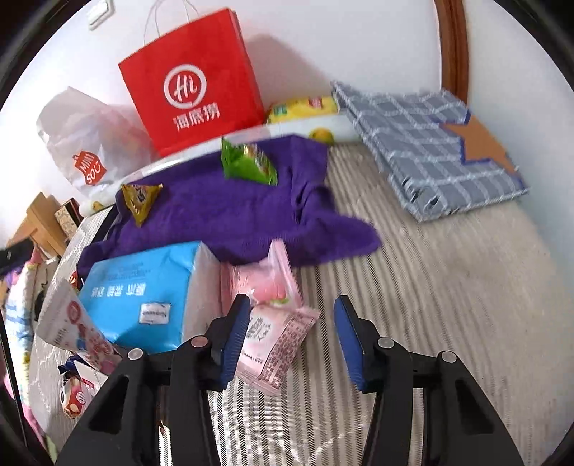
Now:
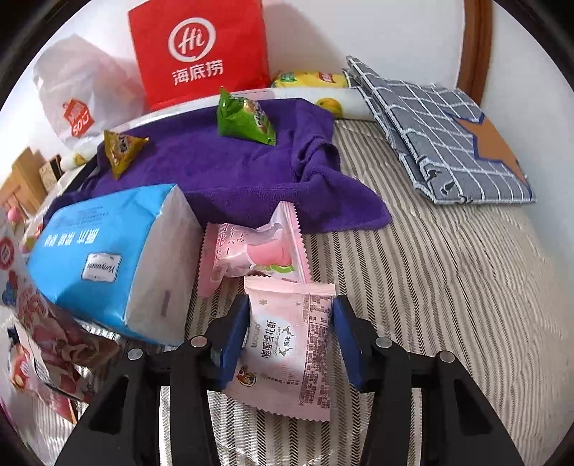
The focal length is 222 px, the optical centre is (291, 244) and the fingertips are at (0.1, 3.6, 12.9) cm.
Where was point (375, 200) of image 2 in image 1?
[363, 231]
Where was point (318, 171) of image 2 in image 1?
[313, 216]
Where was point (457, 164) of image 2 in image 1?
[442, 176]
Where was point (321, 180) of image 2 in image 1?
[316, 222]
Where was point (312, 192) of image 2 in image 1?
[309, 235]
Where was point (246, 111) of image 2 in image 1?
[247, 156]
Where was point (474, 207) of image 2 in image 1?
[463, 213]
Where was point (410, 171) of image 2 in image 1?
[398, 191]
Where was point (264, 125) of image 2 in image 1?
[265, 166]
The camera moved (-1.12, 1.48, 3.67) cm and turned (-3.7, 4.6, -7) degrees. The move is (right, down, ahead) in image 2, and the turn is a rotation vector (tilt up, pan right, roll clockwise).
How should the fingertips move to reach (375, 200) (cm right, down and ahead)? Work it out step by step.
In image 1: (363, 231)
Lens distortion: small
Without the rotation = (363, 231) rotated by (3.7, -4.6, 7) degrees = (346, 225)
Shift in x = 346 − 375 = -29 px
Pixels from centre = 346 − 291 = 55 px
Depth = (focal length × move right − pixels from centre × move ahead) / shift = (222 × (-1.12) − 55 × 3.67) / (-29) = (-248.64 − 201.85) / (-29) = -450.49 / (-29) = 15.5 cm
Right of the camera ≈ 6.3 cm
Down from the camera ≈ -3.3 cm
From the fingertips = (right, down, depth) − fingertips = (6.3, -3.3, 15.5) − (0.1, 3.6, 12.9) = (6.2, -6.9, 2.6) cm
If I closed now, would that point be between the fingertips? no
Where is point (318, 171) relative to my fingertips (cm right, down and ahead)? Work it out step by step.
In image 1: (313, 216)
Lens distortion: too large to triangulate
Depth ≈ 13.9 cm
Right of the camera ≈ 1.8 cm
Down from the camera ≈ -4.8 cm
From the fingertips = (right, down, depth) − fingertips = (1.8, -4.8, 13.9) − (0.1, 3.6, 12.9) = (1.7, -8.4, 1.0) cm
If I closed now, would that point be between the fingertips? no
